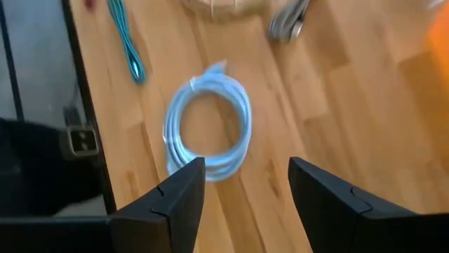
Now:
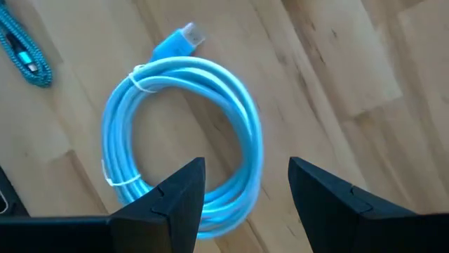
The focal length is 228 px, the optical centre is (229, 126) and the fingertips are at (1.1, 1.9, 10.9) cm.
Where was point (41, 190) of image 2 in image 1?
[117, 144]
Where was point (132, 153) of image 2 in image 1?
[180, 126]
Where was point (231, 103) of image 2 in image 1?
[240, 105]
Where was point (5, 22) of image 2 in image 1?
[128, 46]
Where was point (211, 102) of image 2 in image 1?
[229, 106]
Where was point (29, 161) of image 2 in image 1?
[115, 126]
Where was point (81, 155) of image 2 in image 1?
[148, 126]
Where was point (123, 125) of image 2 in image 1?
[179, 109]
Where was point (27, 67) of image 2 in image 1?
[134, 72]
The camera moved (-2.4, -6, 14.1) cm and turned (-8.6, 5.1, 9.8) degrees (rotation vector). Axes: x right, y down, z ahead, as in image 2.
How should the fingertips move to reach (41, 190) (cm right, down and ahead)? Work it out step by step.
In image 1: (117, 144)
Lens distortion: small
With the camera's turn undone = (117, 144) rotated by (8.6, -5.1, -9.8) degrees = (94, 131)
Parallax in y = 131 - 190 = -59 px
Pixels from centre = 131 - 126 = 5 px
Depth = (focal length × move down - pixels from centre × move ahead) / parallax = (228 × (-6) - 5 × 14.1) / (-59) = (-1368 - 70.5) / (-59) = -1438.5 / (-59) = 24.4 cm
Right of the camera ≈ -20.4 cm
Down from the camera ≈ 7.0 cm
Offset = (right, down, depth) - fingertips = (-20.4, 7.0, 24.4) - (1.1, 1.9, 10.9) = (-21.5, 5.1, 13.5) cm
Between the fingers? no
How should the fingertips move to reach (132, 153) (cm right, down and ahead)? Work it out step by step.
In image 1: (180, 126)
Lens distortion: small
With the camera's turn undone = (180, 126) rotated by (8.6, -5.1, -9.8) degrees = (156, 102)
Parallax in y = 102 - 153 = -51 px
Pixels from centre = 102 - 126 = -24 px
Depth = (focal length × move down - pixels from centre × move ahead) / parallax = (228 × (-6) - (-24) × 14.1) / (-51) = (-1368 - (-338.4)) / (-51) = -1029.6 / (-51) = 20.2 cm
Right of the camera = (x - centre x) × depth / focal length = (132 - 229) × 20.2 / 228 = -8.6 cm
Down from the camera = (y - centre y) × depth / focal length = (153 - 126) × 20.2 / 228 = 2.4 cm
Offset = (right, down, depth) - fingertips = (-8.6, 2.4, 20.2) - (1.1, 1.9, 10.9) = (-9.7, 0.5, 9.3) cm
Between the fingers? no
